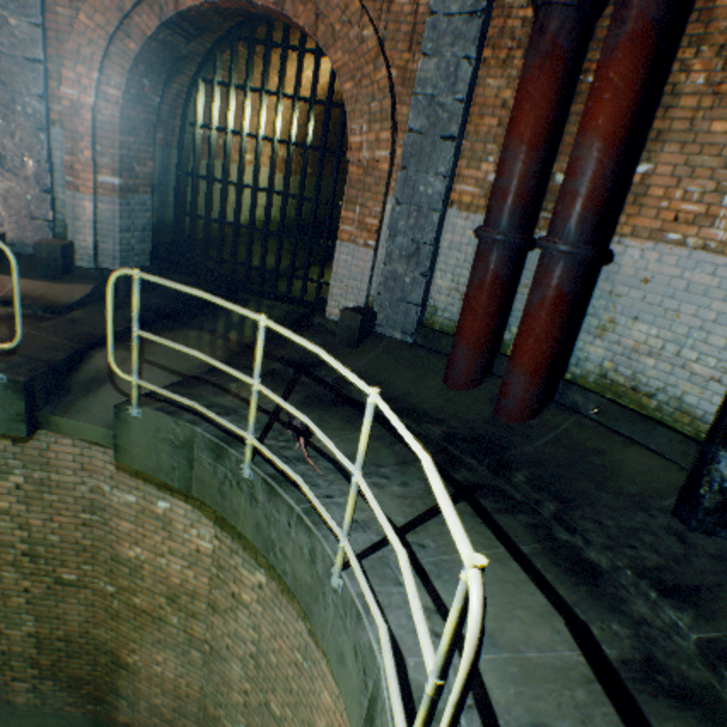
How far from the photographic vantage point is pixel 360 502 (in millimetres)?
4128

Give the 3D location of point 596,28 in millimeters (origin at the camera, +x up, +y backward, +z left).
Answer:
(3182, -5686, -2251)

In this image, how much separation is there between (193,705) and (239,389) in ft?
13.0

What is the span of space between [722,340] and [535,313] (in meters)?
1.61

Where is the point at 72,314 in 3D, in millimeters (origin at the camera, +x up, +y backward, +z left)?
(593, -7315, 3810)

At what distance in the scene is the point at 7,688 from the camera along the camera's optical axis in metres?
6.85

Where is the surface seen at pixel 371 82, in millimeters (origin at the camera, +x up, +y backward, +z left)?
(3307, -7011, -98)

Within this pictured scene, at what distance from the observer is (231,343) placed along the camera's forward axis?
803cm

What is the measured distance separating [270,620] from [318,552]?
1931 mm

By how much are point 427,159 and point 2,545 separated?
264 inches

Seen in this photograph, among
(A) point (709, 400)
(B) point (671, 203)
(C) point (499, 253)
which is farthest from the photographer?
(C) point (499, 253)

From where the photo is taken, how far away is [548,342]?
5481 millimetres

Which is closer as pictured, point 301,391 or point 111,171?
point 301,391

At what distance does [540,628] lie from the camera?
10.2 feet

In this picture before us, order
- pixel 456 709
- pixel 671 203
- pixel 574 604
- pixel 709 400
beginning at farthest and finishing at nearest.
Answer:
1. pixel 671 203
2. pixel 709 400
3. pixel 574 604
4. pixel 456 709

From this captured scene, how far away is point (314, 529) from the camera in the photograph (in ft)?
12.1

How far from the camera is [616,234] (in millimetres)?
5572

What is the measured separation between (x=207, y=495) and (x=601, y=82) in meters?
4.97

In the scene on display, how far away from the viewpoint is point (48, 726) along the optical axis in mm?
7071

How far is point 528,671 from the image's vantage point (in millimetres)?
2777

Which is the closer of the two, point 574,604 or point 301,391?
point 574,604

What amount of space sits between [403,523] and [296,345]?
377 cm

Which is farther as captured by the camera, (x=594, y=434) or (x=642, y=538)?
(x=594, y=434)
